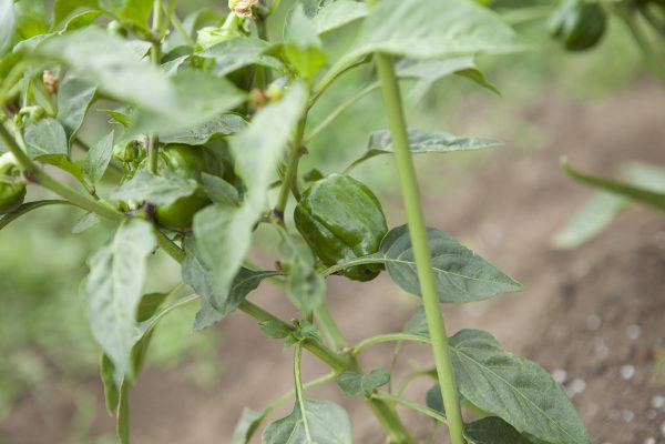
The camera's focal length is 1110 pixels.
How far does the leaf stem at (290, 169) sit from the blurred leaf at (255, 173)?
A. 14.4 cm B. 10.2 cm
A
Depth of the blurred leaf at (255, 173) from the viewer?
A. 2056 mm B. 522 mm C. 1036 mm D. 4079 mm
B
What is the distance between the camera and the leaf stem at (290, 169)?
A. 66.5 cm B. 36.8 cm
A
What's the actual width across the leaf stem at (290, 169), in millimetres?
7 mm
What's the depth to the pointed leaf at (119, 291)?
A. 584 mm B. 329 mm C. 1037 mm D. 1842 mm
A
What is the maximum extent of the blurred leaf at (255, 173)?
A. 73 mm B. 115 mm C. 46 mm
B
